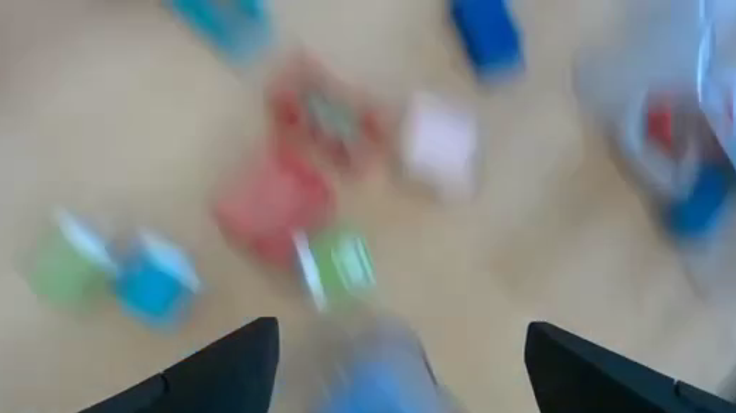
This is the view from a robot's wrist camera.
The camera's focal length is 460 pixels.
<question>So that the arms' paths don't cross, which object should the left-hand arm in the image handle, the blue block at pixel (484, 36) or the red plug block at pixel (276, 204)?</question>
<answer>the red plug block</answer>
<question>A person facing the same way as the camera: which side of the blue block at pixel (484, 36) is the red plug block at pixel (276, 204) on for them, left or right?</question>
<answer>left</answer>
